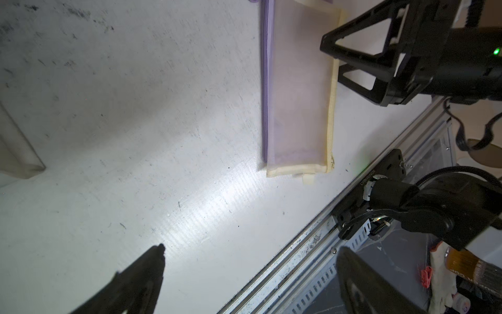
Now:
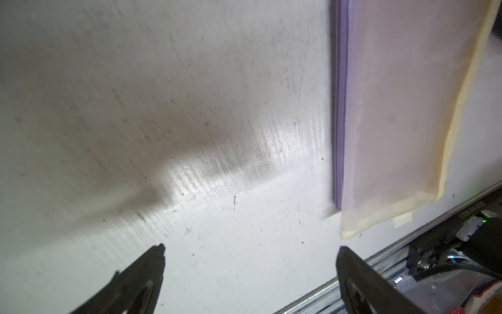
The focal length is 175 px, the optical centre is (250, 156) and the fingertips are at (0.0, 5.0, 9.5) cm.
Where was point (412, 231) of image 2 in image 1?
[329, 203]
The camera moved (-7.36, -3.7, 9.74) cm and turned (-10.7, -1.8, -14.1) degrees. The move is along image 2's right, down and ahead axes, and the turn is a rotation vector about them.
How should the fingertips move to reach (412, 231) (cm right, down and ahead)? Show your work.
Same point in image 1: (329, 203)
Lens distortion: small
Corrected for the turn = (329, 203) rotated by (10.7, 1.8, 14.1) degrees = (323, 188)
Shift in x = 323 - 412 = -89 px
Pixels from centre = 323 - 250 = 73 px
Depth = (focal length × move right - pixels from centre × move ahead) / shift = (175 × (-7.36) - 73 × 9.74) / (-89) = (-1288 - 711.02) / (-89) = -1999.02 / (-89) = 22.5 cm
Right of the camera ≈ 20.9 cm
Down from the camera ≈ 9.0 cm
From the fingertips = (right, down, depth) - fingertips = (20.9, 9.0, 22.5) - (0.0, 5.0, 9.5) = (20.9, 4.0, 13.0) cm
Between the fingers? no
